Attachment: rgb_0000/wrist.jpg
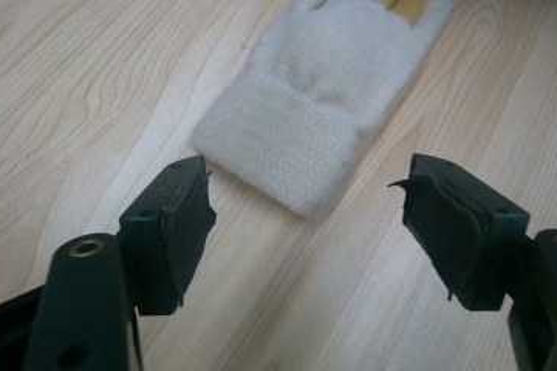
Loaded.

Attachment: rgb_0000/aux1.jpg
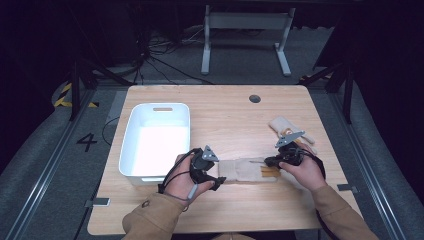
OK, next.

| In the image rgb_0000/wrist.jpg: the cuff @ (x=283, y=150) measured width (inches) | 3 |
